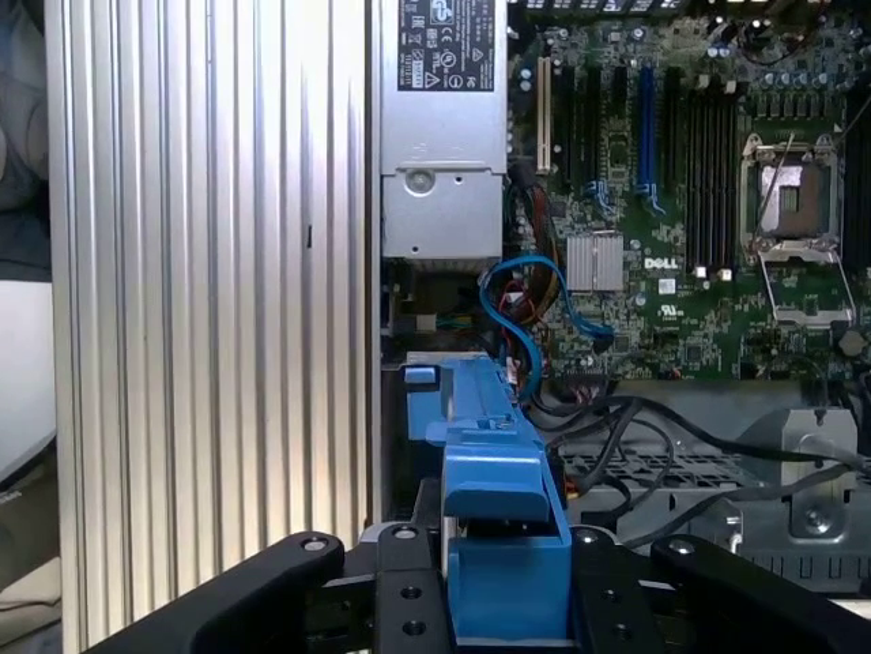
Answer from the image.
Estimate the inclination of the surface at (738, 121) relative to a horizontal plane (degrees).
About 5°

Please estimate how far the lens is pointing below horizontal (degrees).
About 89°

